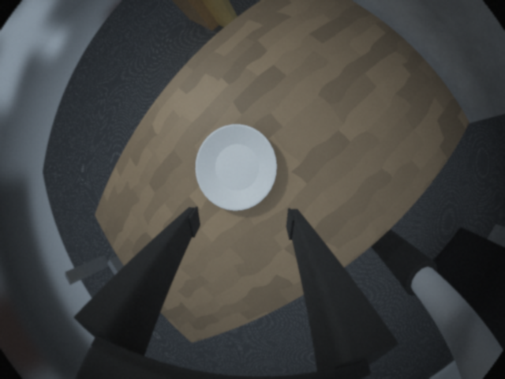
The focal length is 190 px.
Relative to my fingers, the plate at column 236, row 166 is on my left.
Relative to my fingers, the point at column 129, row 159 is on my left.
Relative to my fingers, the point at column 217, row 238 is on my left.
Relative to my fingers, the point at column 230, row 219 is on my left.
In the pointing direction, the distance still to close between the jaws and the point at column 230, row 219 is 19.3cm.
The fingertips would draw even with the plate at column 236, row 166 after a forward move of 21.4cm.
